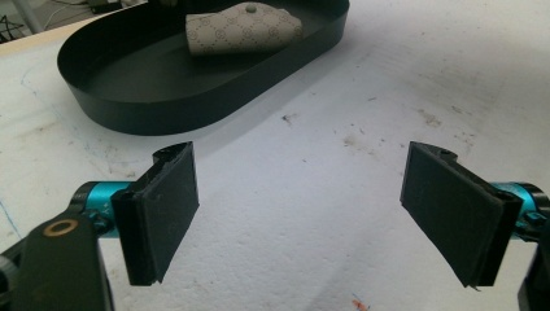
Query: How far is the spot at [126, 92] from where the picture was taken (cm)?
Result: approx. 23.1 centimetres
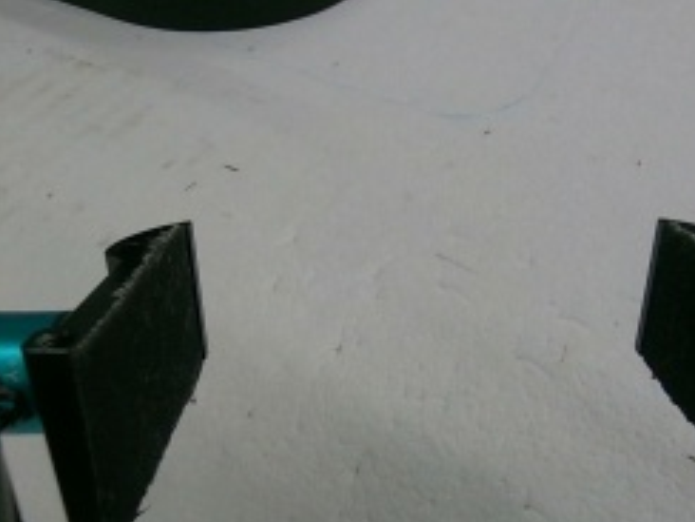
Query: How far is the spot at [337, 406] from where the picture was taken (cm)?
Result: approx. 14.5 centimetres
